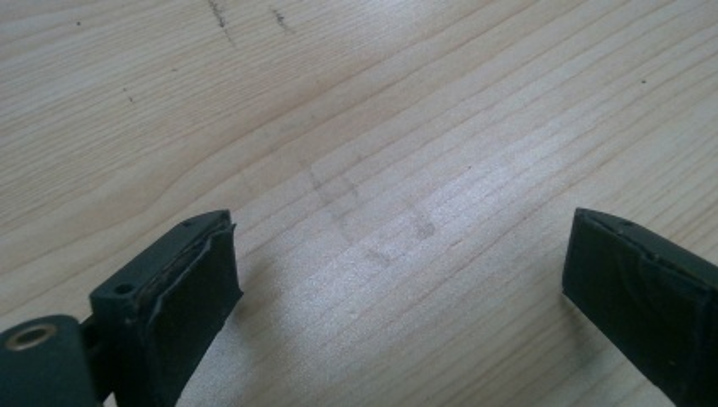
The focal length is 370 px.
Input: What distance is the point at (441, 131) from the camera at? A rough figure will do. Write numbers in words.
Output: five inches
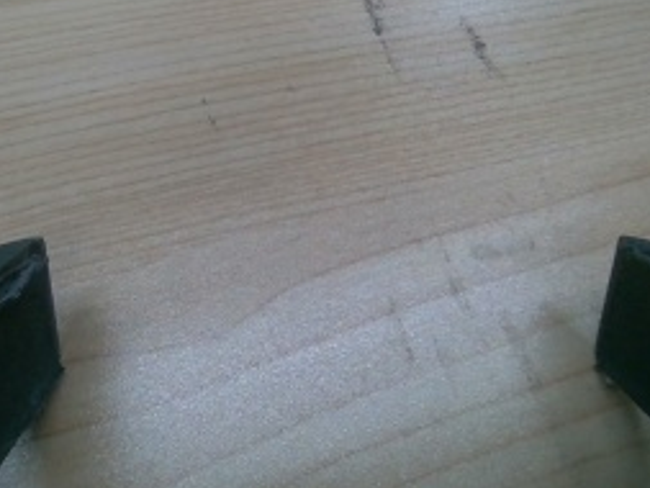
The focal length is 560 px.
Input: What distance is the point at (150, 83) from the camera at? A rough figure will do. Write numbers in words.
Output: five inches
